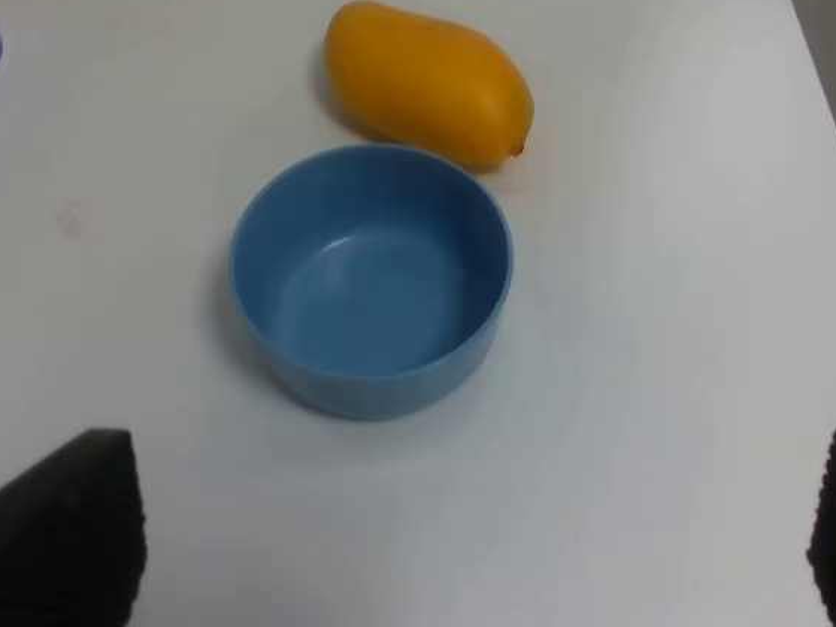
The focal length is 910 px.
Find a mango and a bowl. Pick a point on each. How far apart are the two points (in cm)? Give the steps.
Mango: pixel (421, 78), depth ≈ 43.5 cm
Bowl: pixel (370, 254), depth ≈ 42.8 cm
Difference in the image plane ≈ 8.8 cm
Depth difference = 43.5 - 42.8 = 0.7 cm
Straight-line distance = sqrt(difference in the image plane^2 + depth difference^2) = sqrt(8.8^2 + 0.7^2) = 8.8 cm
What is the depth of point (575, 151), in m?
0.484
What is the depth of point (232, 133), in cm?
48.0
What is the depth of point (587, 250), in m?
0.448
